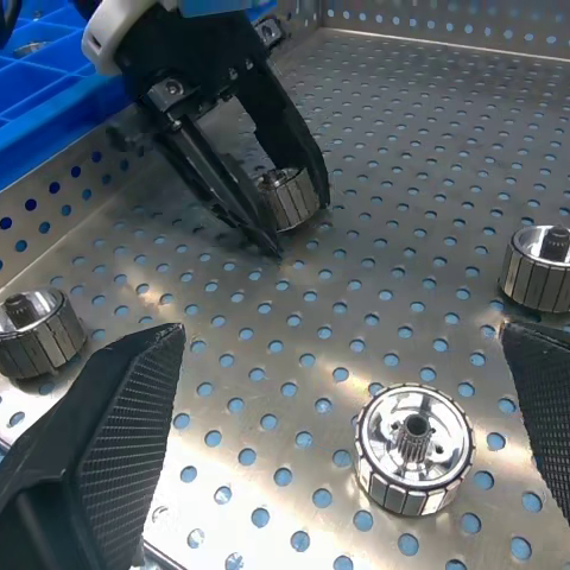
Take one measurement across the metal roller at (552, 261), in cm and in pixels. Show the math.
Actual span ~ 3.7 cm
Edges: (538, 309), (563, 228)
Span in pixels = sqrt((563 - 538)**2 + (309 - 228)**2) = 85 px
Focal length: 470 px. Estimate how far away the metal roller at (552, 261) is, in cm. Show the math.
Distance = focal length * actual span / span in pixels = 470 * 3.7 / 85 = 20.5 cm
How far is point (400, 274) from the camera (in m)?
0.240
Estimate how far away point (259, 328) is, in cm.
22.1
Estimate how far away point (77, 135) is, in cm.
26.8
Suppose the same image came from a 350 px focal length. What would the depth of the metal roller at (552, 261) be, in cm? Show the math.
Distance = focal length * actual span / span in pixels = 350 * 3.7 / 85 = 15.2 cm
